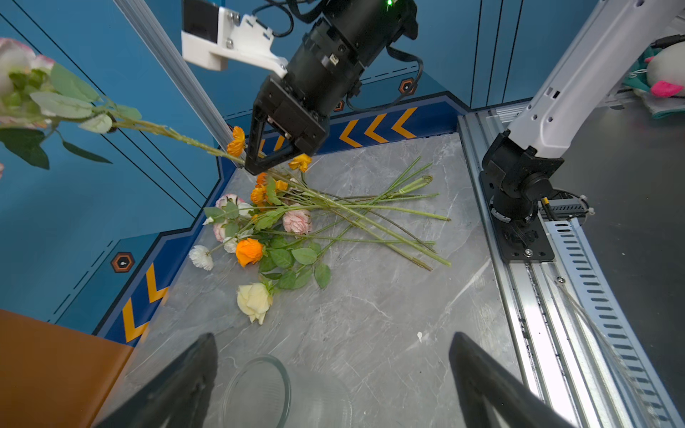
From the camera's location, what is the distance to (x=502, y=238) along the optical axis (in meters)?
0.417

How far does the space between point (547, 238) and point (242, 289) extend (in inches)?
21.19

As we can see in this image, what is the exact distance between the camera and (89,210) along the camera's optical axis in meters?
0.495

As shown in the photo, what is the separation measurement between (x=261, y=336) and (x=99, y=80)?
620 millimetres

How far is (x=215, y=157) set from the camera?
0.814 meters

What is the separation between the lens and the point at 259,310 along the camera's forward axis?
0.452m

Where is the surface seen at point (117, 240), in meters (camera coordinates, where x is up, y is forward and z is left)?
(-0.066, 0.536, 0.483)

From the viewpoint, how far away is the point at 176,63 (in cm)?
66.1

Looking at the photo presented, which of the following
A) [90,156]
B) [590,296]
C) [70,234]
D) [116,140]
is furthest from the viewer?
[116,140]

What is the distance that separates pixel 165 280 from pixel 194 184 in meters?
0.265

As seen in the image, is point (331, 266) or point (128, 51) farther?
point (128, 51)

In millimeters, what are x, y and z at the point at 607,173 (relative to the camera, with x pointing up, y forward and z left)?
(61, 436, -496)

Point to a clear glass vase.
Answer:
[259, 392]

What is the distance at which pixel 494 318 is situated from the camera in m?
0.357

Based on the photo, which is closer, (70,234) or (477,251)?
(477,251)

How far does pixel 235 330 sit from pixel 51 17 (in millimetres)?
665

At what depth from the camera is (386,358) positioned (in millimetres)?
369

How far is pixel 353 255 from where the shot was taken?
1.627ft
